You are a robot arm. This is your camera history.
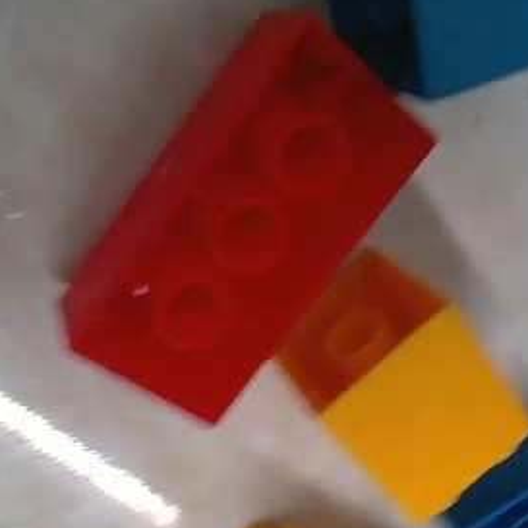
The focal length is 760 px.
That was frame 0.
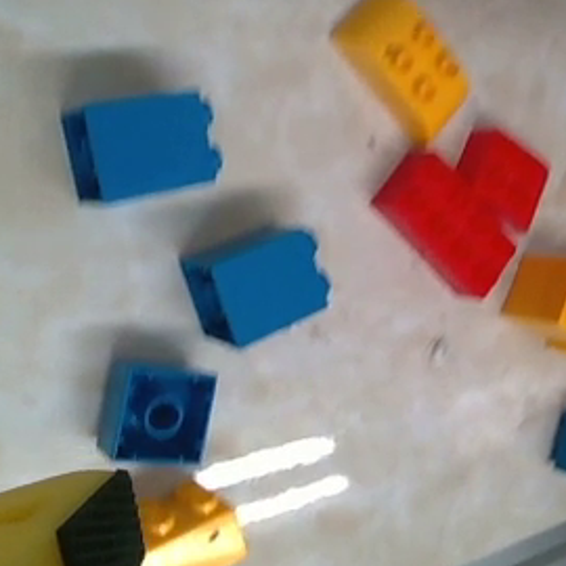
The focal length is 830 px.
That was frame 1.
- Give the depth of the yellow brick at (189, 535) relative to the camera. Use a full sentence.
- As far as I can tell, the yellow brick at (189, 535) is 0.273 m from the camera.
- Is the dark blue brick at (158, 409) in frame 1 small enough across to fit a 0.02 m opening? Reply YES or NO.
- NO.
